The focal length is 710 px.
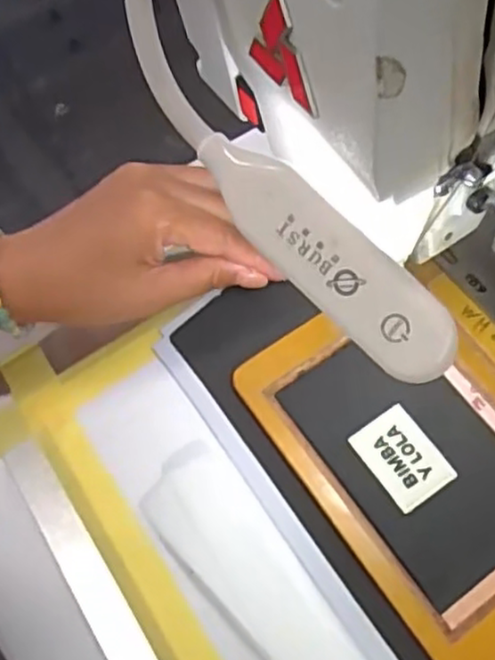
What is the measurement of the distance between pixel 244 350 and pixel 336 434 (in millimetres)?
72

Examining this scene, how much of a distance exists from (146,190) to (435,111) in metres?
0.17

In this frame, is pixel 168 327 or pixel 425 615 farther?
pixel 168 327

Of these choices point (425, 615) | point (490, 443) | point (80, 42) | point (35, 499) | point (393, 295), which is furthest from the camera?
point (80, 42)

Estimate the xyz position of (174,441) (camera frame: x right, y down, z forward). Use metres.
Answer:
(-0.037, 0.060, 0.388)

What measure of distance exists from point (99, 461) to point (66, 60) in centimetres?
30.2

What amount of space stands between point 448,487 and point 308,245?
178 mm

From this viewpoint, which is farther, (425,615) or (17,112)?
(17,112)

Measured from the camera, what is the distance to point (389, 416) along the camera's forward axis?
1.213 ft

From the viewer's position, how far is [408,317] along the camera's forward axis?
0.729 ft

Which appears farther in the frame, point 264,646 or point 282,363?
point 282,363

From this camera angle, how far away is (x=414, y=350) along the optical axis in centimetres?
22.5

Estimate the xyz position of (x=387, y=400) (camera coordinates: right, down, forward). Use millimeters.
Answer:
(76, 38, 374)

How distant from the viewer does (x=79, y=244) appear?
0.36 metres

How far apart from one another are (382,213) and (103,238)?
0.17 metres

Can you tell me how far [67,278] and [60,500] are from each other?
11.7 centimetres

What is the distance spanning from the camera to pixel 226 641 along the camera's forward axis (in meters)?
0.33

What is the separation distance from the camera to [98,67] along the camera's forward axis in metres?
0.52

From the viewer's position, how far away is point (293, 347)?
396 mm

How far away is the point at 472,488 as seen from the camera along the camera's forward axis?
1.134ft

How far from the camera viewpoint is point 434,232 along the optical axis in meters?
0.29

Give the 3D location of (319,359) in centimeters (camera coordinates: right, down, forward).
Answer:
(4.1, 1.7, 39.5)

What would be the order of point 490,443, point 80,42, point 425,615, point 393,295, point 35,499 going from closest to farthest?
point 393,295 < point 425,615 < point 490,443 < point 35,499 < point 80,42
